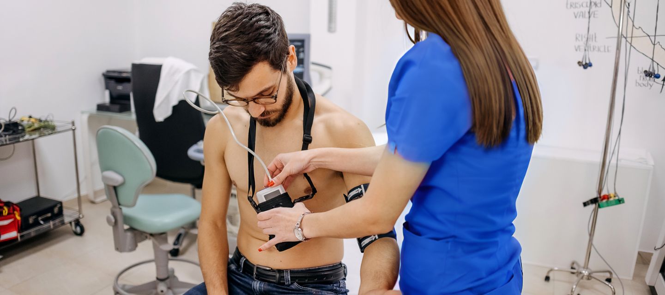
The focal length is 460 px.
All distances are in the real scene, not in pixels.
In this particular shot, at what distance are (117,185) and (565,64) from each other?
2599 millimetres

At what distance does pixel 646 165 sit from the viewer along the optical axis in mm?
2494

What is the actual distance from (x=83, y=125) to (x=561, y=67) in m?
3.40

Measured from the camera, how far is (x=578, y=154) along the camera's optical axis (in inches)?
107

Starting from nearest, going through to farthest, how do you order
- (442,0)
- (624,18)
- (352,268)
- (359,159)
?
(442,0) < (359,159) < (352,268) < (624,18)

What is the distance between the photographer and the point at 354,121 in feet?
4.27

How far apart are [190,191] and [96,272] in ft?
2.51

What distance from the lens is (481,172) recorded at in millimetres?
767

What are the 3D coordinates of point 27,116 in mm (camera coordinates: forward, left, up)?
(3078, 2040, 205)

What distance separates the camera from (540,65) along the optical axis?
2889 millimetres

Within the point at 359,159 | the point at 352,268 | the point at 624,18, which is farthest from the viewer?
the point at 624,18

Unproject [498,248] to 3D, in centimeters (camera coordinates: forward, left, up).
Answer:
(84, -30, -18)

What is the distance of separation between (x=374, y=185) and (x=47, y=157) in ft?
11.1

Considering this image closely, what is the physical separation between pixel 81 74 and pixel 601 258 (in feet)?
12.4

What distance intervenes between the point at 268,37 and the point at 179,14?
298cm

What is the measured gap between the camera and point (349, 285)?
2.05 m

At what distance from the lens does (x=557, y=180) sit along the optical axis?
8.59ft

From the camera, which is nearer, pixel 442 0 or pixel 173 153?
pixel 442 0

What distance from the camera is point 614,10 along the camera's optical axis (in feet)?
8.62

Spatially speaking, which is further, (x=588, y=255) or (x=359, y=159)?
(x=588, y=255)

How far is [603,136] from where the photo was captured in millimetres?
2863

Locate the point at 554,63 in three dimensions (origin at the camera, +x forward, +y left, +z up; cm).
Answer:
(286, -138, 52)
